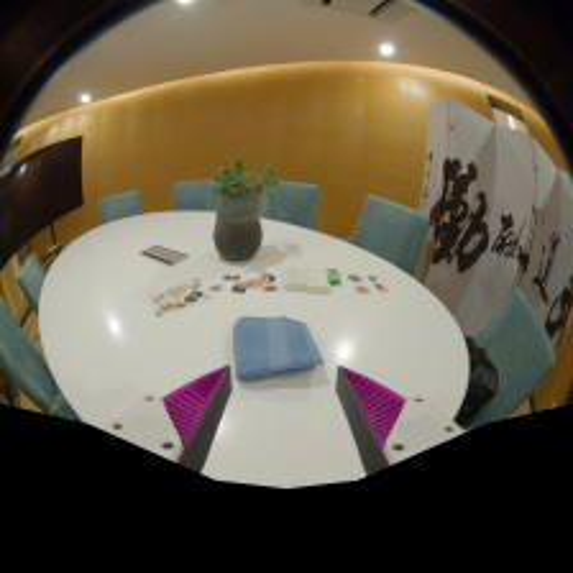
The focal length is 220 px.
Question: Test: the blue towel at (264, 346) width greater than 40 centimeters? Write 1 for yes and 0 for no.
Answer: 0

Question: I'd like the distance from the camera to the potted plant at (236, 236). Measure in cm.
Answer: approximately 82.0 centimeters

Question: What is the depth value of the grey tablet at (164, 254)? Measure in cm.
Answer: approximately 93.7 centimeters

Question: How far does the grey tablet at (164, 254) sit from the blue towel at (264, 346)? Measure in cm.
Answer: approximately 74.8 centimeters

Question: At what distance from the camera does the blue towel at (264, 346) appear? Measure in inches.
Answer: approximately 19.1 inches

